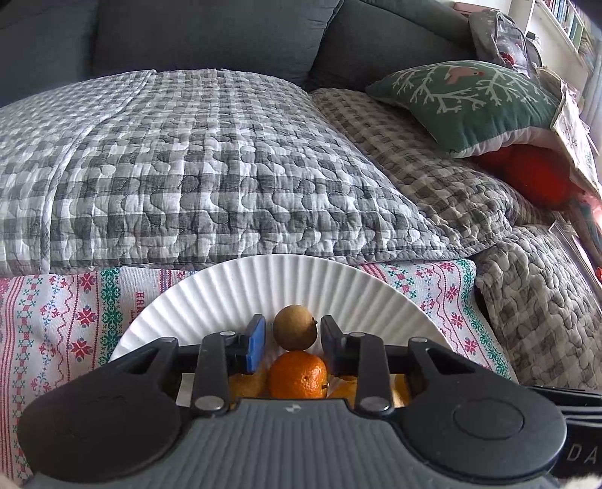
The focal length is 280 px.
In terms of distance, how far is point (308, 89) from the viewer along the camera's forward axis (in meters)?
0.59

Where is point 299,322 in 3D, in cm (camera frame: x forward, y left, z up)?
(14.6, -0.4, -3.5)

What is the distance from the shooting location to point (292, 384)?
132 millimetres

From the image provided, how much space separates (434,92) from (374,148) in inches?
5.56

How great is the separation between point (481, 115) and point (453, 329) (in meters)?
0.29

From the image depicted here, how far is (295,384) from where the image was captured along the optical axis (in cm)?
13.2

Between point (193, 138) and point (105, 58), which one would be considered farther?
point (105, 58)

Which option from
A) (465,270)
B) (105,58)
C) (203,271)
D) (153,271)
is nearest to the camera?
(203,271)

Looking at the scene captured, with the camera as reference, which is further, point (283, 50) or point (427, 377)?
point (283, 50)

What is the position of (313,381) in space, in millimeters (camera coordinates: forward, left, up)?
(136, -11, -65)

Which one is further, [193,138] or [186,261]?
[193,138]

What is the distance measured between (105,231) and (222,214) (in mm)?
96

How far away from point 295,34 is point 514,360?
0.70 meters

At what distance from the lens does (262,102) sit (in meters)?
0.38

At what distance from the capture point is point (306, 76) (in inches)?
22.54

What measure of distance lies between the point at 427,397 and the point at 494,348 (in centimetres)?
22.2

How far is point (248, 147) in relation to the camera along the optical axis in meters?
0.24

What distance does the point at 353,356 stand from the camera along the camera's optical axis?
0.10 meters

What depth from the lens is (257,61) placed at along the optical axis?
50.5 centimetres

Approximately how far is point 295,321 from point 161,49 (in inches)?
24.99

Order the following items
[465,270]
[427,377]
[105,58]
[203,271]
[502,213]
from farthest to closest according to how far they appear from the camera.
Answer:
1. [105,58]
2. [502,213]
3. [465,270]
4. [203,271]
5. [427,377]

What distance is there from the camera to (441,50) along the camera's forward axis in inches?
21.41

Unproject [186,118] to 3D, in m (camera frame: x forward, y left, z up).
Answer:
(0.276, 0.122, 0.159)
